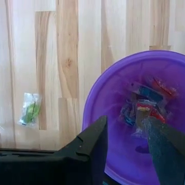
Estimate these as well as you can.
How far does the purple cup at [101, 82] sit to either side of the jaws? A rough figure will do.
1 inch left.

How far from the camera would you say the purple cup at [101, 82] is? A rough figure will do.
7 inches.

